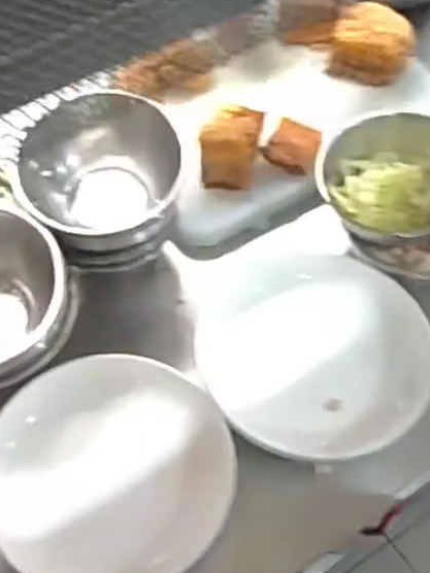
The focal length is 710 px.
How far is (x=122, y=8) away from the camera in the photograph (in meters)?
0.376

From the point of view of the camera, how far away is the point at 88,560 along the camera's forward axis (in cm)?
58.3

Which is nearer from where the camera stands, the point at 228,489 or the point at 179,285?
the point at 228,489

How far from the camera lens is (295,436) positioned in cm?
67.7

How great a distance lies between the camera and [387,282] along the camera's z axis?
0.738 m

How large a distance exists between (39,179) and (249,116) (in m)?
0.240

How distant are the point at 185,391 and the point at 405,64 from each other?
49.7 centimetres

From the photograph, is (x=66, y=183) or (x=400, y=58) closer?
(x=66, y=183)

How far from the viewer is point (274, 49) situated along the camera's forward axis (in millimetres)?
946

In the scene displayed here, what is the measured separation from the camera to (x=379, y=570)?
4.454ft

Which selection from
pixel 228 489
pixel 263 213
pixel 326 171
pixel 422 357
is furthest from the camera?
pixel 263 213

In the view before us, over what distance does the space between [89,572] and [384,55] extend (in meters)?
0.678

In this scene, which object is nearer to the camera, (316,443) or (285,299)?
(316,443)

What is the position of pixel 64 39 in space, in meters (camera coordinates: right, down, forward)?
(-0.073, -0.117, 0.356)

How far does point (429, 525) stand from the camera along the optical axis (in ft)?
4.520

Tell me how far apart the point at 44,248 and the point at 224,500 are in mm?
279

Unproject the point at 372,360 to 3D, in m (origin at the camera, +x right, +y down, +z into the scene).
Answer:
(0.159, 0.075, 0.716)

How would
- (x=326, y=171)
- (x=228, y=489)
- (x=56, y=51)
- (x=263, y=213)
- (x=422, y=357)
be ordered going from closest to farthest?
(x=56, y=51), (x=228, y=489), (x=422, y=357), (x=326, y=171), (x=263, y=213)

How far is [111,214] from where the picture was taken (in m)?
0.761

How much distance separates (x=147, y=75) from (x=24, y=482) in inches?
19.44

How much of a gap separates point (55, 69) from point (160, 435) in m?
0.380

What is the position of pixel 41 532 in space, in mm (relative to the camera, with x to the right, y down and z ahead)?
(-153, 217, 596)

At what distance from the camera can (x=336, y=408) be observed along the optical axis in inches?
26.88
